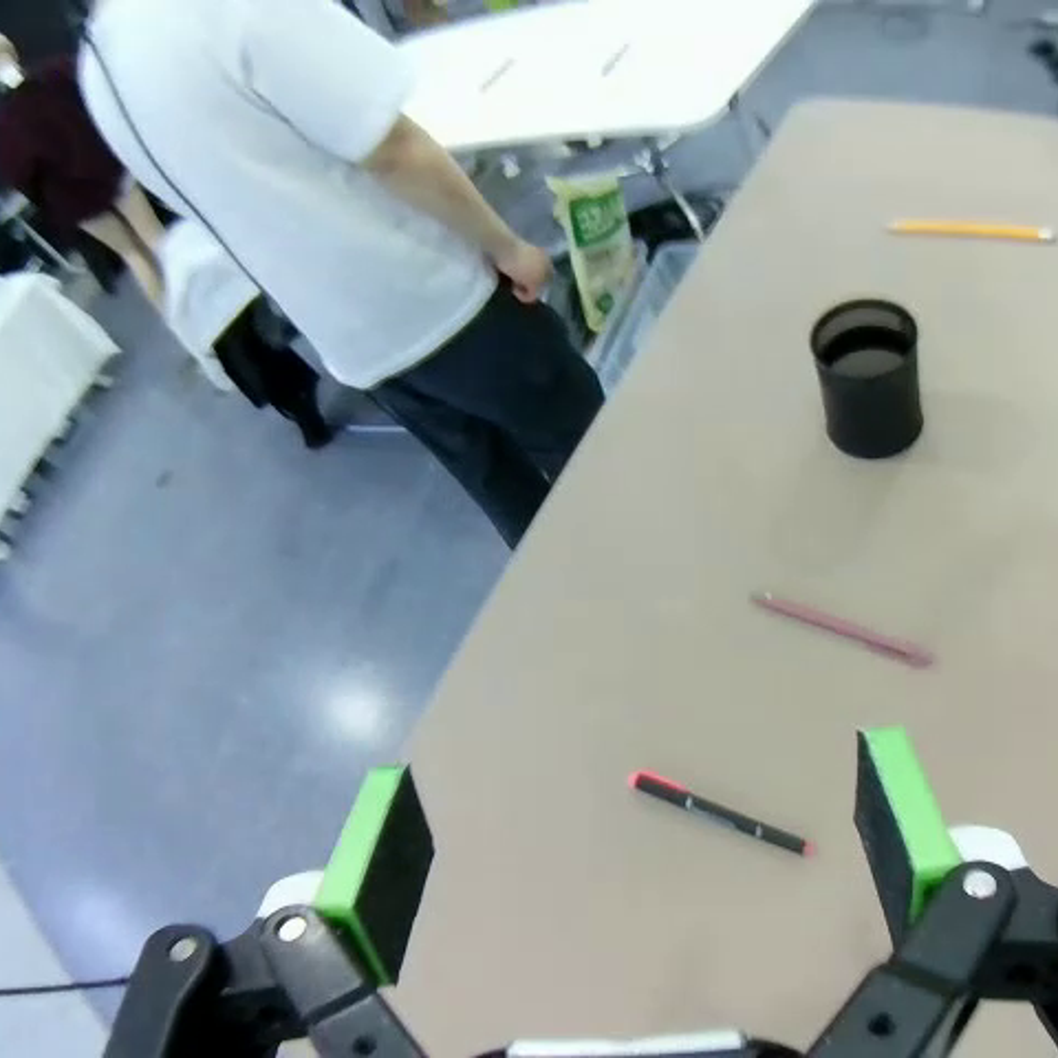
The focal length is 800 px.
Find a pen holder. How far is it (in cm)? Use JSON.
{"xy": [860, 340], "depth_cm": 60.6}
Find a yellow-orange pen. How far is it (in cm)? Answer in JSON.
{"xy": [964, 230], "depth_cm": 72.3}
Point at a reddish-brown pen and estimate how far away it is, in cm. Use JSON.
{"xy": [904, 651], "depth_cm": 53.2}
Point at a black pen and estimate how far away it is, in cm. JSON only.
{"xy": [651, 783], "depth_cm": 53.8}
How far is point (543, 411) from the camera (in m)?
1.298
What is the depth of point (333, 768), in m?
1.783
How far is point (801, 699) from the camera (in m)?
0.544
